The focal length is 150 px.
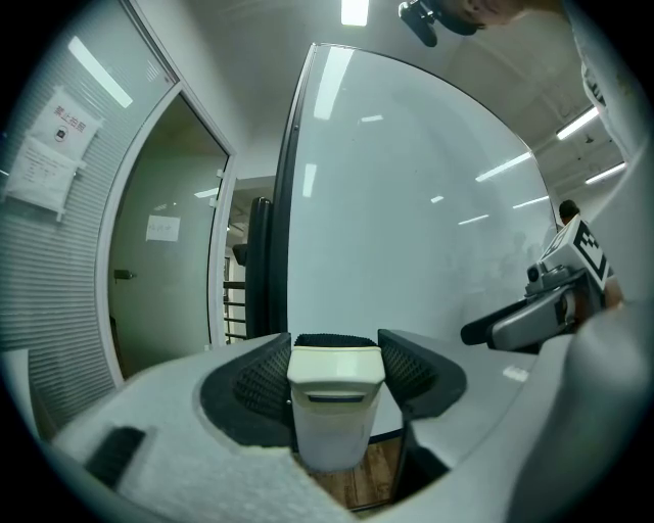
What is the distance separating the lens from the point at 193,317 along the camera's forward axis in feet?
3.288

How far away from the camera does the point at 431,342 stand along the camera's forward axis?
0.197ft

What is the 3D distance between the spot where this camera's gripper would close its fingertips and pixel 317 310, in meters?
0.045

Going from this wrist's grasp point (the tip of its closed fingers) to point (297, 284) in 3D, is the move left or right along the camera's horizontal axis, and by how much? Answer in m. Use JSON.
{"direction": "left", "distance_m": 0.039}

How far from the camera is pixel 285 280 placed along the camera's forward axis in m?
0.147

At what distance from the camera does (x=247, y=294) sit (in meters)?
0.131

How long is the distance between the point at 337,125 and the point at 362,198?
12.1cm

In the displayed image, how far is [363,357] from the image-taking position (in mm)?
67

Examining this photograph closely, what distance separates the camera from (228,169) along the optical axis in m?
1.268

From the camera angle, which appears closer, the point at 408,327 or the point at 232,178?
the point at 408,327

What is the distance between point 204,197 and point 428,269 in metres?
1.615

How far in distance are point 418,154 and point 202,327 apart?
5.690 feet

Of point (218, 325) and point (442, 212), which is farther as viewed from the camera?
point (218, 325)

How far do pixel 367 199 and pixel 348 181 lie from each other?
0.100 feet

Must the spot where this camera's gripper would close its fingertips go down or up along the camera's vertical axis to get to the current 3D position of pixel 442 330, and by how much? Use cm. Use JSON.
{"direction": "down", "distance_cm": 4.1}

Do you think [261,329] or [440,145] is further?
[440,145]

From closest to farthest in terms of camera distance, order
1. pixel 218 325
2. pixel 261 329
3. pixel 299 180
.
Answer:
pixel 261 329
pixel 299 180
pixel 218 325

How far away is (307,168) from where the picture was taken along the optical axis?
0.162 m

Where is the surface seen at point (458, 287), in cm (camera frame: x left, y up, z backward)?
(-17.9, -3.8, -17.6)

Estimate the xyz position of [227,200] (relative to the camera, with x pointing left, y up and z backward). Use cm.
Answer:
(98.9, 58.2, -129.3)

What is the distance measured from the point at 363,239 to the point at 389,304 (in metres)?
0.079

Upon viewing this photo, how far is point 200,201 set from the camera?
104.8 centimetres

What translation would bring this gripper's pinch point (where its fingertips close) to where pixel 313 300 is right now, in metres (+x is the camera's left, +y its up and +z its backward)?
(0.024, 0.013, -0.041)

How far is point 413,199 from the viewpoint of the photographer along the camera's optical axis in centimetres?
17.7

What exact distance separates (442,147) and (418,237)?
0.189 metres

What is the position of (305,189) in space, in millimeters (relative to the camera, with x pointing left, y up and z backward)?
(26, 78, -159)

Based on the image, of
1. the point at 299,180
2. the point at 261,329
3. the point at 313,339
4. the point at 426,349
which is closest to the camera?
the point at 426,349
